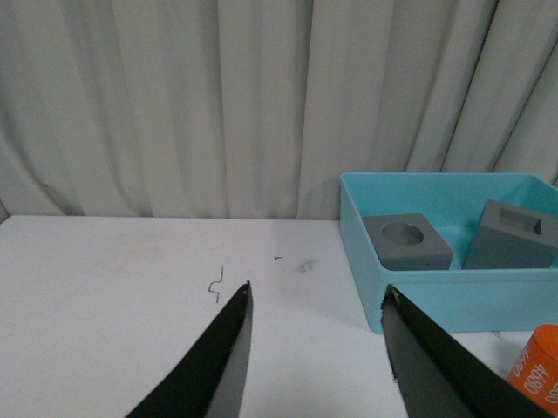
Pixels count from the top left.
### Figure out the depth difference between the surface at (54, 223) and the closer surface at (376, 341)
7.9 inches.

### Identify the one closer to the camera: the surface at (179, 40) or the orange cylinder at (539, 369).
The orange cylinder at (539, 369).

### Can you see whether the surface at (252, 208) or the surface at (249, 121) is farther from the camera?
The surface at (252, 208).

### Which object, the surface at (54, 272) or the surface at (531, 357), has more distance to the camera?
The surface at (54, 272).

